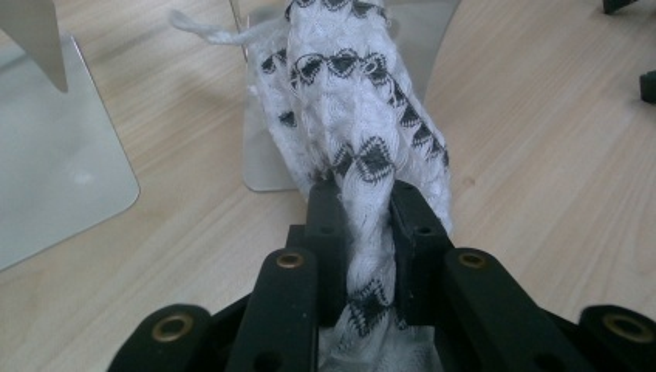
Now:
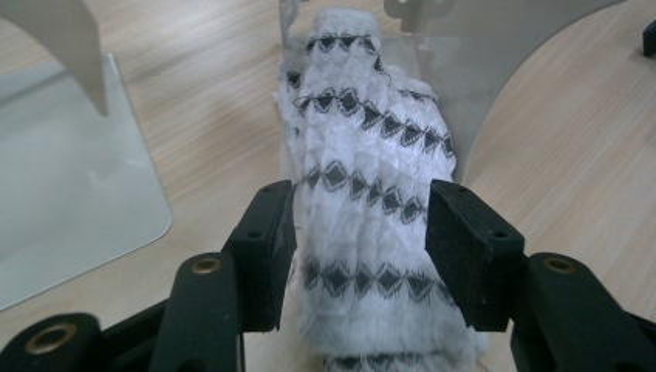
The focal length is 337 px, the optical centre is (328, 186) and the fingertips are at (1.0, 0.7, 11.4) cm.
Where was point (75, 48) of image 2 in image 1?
[33, 32]
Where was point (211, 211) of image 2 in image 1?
[177, 181]
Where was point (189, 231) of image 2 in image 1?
[156, 201]
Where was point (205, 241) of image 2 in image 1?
[172, 209]
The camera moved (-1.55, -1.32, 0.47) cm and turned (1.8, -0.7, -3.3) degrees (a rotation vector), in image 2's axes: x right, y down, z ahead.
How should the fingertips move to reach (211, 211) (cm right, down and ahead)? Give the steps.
Match in image 1: (177, 181)
Lens distortion: small
With the camera's turn undone = (177, 181) rotated by (-1.8, 0.7, 3.3) degrees = (182, 183)
Shift in x = 182 - 211 = -29 px
Pixels from centre = 182 - 328 = -146 px
Depth = (focal length * move right - pixels from centre * move ahead) / shift = (337 * (-1.55) - (-146) * 0.47) / (-29) = (-522.35 - (-68.62)) / (-29) = -453.73 / (-29) = 15.6 cm
Right of the camera = (x - centre x) * depth / focal length = (211 - 328) * 15.6 / 337 = -5.4 cm
Down from the camera = (y - centre y) * depth / focal length = (211 - 186) * 15.6 / 337 = 1.2 cm
Offset = (right, down, depth) - fingertips = (-5.4, 1.2, 15.6) - (1.0, 0.7, 11.4) = (-6.4, 0.5, 4.2) cm
Between the fingers? no
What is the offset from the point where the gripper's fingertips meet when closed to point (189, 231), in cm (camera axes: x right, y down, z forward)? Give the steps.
Match in image 1: (156, 201)
Lens distortion: small
With the camera's turn undone = (156, 201) rotated by (-1.8, 0.7, 3.3) degrees = (160, 202)
Shift in x = 160 - 189 = -29 px
Pixels from centre = 160 - 328 = -168 px
Depth = (focal length * move right - pixels from centre * move ahead) / shift = (337 * (-1.55) - (-168) * 0.47) / (-29) = (-522.35 - (-78.96)) / (-29) = -443.39 / (-29) = 15.3 cm
Right of the camera = (x - centre x) * depth / focal length = (189 - 328) * 15.3 / 337 = -6.3 cm
Down from the camera = (y - centre y) * depth / focal length = (231 - 186) * 15.3 / 337 = 2.0 cm
Offset = (right, down, depth) - fingertips = (-6.3, 2.0, 15.3) - (1.0, 0.7, 11.4) = (-7.3, 1.3, 3.9) cm
Between the fingers? no
